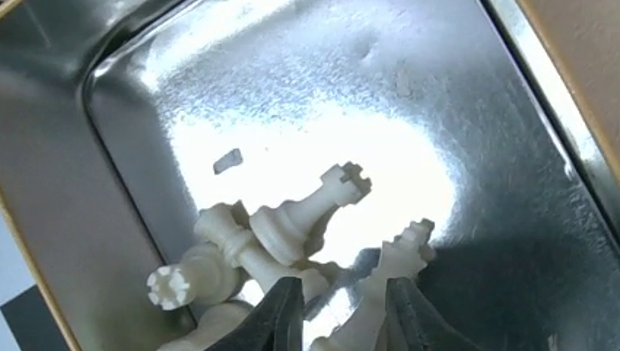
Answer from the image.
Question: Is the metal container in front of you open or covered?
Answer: It is open, with no lid over it.

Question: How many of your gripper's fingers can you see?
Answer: Two of my gripper's fingers are visible.

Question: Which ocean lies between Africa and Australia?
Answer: The Indian Ocean lies between Africa and Australia.

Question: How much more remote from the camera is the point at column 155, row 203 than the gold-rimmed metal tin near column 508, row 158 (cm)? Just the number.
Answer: 2.9

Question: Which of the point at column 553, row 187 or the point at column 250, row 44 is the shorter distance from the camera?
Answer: point at column 553, row 187

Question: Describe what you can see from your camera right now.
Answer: I'm looking down into a shiny metal container with several white chess pieces lying in it. My two dark gripper fingers are at the bottom of the view, and bright light is reflecting off the container's floor.

